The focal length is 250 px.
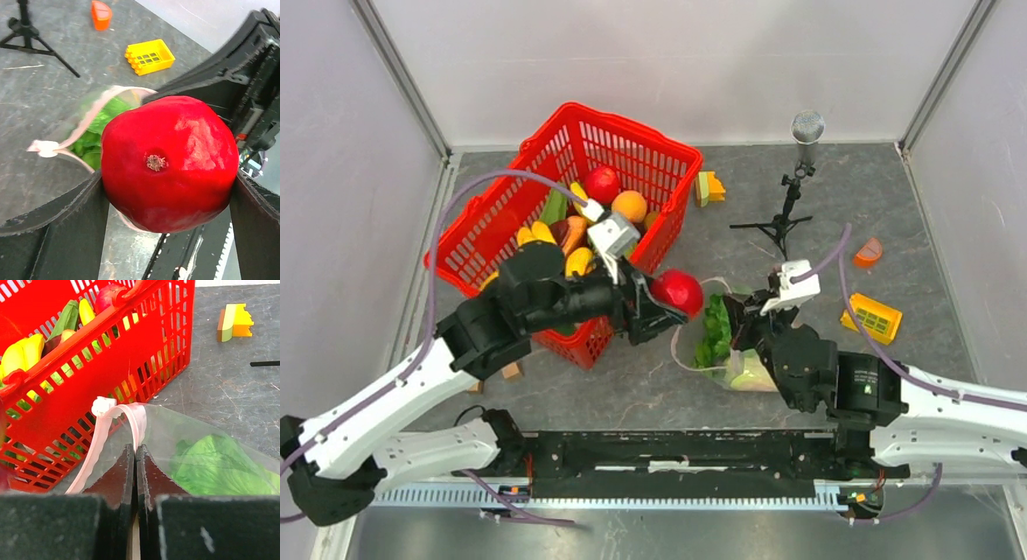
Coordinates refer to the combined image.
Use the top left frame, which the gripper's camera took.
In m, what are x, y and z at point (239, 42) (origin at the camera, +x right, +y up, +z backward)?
(0.077, 0.075, -0.186)

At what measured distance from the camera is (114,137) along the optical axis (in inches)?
4.61

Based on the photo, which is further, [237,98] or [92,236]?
[237,98]

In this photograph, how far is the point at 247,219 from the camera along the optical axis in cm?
9.8

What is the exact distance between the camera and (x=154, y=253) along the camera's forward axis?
0.433 m

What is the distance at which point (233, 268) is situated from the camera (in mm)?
456

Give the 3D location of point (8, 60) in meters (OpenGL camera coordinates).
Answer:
(-0.251, 0.153, -0.519)

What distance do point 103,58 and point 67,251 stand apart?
21.77 inches

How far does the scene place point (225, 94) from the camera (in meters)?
0.203

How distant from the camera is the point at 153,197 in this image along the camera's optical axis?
0.353 ft

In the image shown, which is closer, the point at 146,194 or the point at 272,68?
the point at 146,194

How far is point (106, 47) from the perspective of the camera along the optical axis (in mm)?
603

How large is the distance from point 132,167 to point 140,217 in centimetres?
2.6

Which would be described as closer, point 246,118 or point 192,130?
point 192,130

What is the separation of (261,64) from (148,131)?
114 millimetres

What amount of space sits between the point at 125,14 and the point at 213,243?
1.949 ft

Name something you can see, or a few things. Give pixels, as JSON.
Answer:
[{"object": "zipper", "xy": [47, 148]}]

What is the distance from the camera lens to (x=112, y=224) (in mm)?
437
